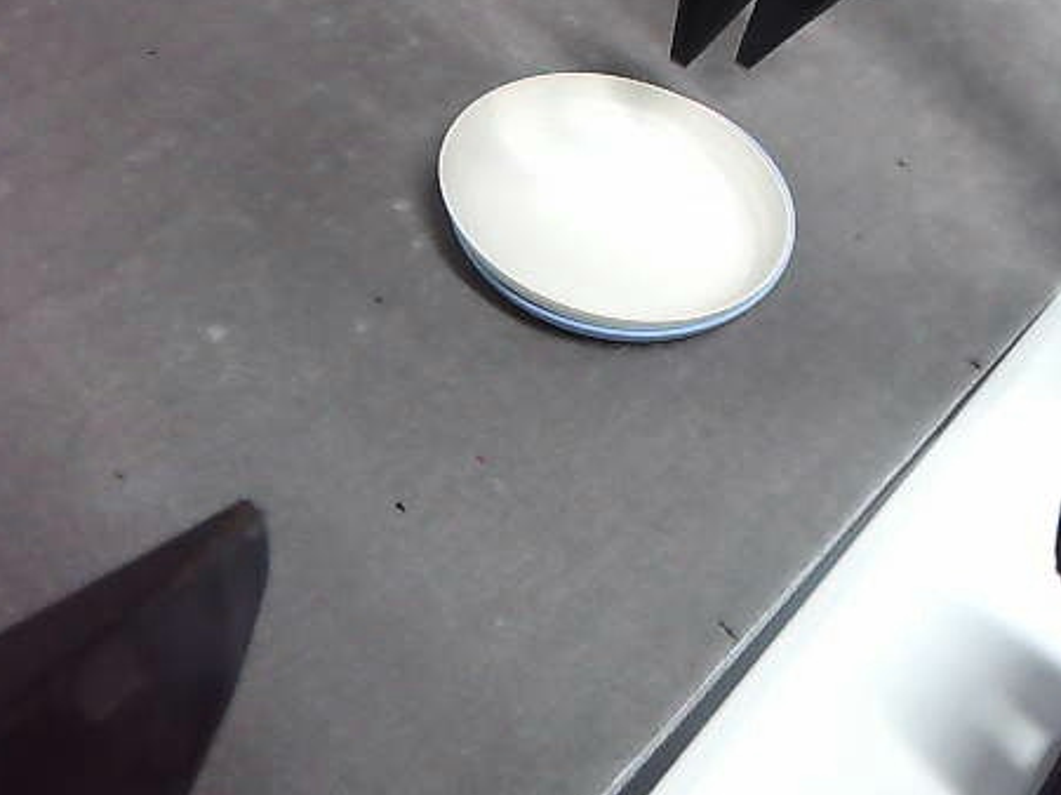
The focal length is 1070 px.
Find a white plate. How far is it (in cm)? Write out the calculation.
Pixel: (610, 198)
Opposite edges: (445, 201), (791, 201)
Span in pixels = 791 - 445 = 346 px
Actual span ≈ 19.9 cm
Depth = focal length · actual span / span in pixels = 1070 · 19.9 / 346 = 61.5 cm
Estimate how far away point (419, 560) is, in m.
0.48
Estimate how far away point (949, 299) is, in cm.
63.3
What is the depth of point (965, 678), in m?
0.49
